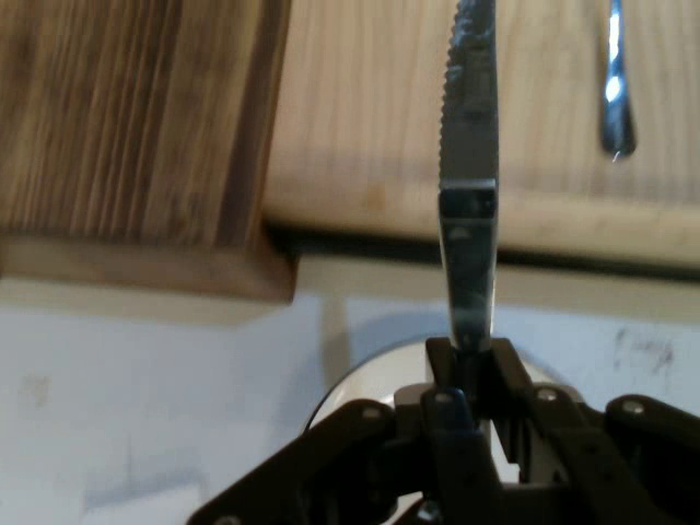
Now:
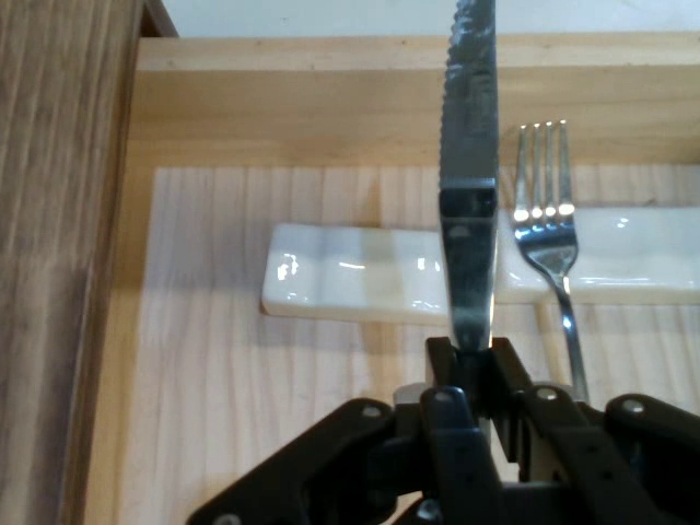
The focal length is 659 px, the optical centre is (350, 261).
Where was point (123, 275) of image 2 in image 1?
out of view
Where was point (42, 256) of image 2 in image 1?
out of view
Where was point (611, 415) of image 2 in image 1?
on the gripper
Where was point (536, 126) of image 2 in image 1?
out of view
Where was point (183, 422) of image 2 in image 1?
[325, 30]
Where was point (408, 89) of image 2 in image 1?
out of view
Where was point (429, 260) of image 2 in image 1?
out of view
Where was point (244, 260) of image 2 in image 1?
out of view
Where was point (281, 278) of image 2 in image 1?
out of view
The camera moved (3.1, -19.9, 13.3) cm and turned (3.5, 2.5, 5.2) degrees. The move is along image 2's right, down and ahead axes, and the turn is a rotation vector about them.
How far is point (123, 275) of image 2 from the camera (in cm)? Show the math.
In image 1: out of view, so can't triangulate
Estimated depth ≈ 33.7 cm
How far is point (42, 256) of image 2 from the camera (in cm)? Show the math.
In image 1: out of view, so can't triangulate
Estimated depth ≈ 22.1 cm
